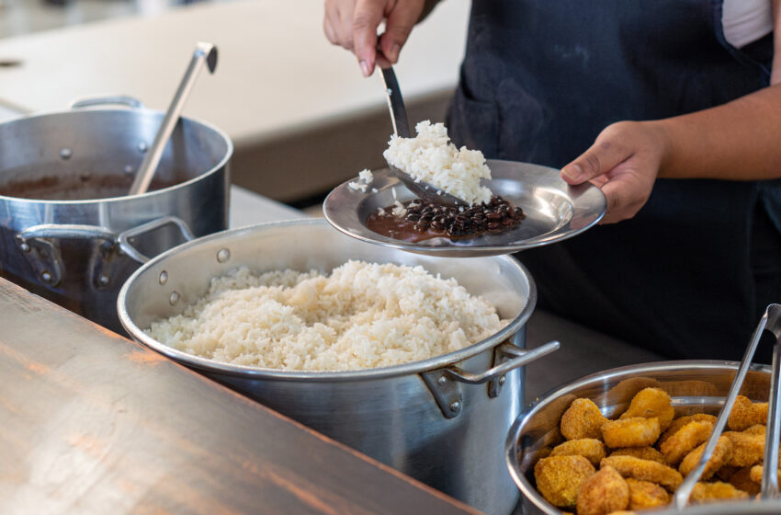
What's the distance from my viewpoint to the spot at pixel (709,193), in cm? Answer: 127.7
I need to know which is nearer the camera, the cooked white rice near (331,319) or the breaded nugget near (645,471). Answer: breaded nugget
between the stainless steel rim near (308,377) and the metal plate near (507,182) which is further from camera Answer: metal plate
depth of the spot at pixel (555,17) relative to the spot at pixel (41,405), how much more
(Unit: cm) Answer: 52.7
From the breaded nugget near (645,471), how far is the metal plate near (507,182), in cm? Answer: 37.5
quick q: the metal spoon near (174,116) under 200 cm from the cam? Answer: Yep.
Estimate the distance from the camera to the spot at pixel (766,156). (Unit: cm) Answer: 115.7
